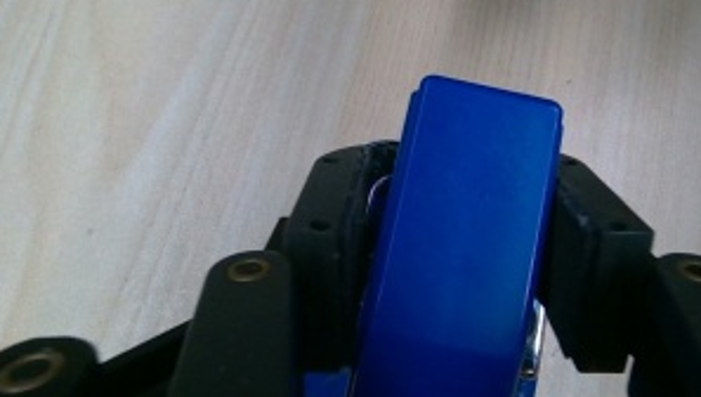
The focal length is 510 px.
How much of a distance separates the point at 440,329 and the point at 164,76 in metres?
0.116

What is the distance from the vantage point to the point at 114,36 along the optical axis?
15.2 centimetres

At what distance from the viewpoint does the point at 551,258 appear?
7.6cm

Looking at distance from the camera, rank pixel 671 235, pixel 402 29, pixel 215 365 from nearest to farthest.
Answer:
pixel 215 365, pixel 671 235, pixel 402 29

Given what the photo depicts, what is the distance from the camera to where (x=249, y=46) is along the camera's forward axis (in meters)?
0.149

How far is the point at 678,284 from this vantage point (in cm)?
6.0

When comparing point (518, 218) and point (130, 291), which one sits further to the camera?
point (130, 291)

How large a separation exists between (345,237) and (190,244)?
0.073 meters

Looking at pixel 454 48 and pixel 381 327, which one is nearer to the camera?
pixel 381 327

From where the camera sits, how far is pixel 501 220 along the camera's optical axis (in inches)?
2.61

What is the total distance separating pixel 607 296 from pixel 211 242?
0.098m

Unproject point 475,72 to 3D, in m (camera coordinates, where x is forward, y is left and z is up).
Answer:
(0.141, -0.035, 0.036)

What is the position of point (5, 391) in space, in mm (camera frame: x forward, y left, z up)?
(56, 35, -19)

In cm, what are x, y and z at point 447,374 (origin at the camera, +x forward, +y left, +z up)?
(6.5, -1.2, -2.2)

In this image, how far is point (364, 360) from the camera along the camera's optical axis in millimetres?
66

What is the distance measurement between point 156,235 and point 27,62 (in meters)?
0.064

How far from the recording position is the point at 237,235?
0.135 m

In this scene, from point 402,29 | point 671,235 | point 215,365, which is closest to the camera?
point 215,365

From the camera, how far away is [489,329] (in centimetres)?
6.5

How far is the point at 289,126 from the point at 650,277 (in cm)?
10.0

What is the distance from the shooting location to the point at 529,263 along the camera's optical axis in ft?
0.214

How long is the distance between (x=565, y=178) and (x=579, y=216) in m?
0.013
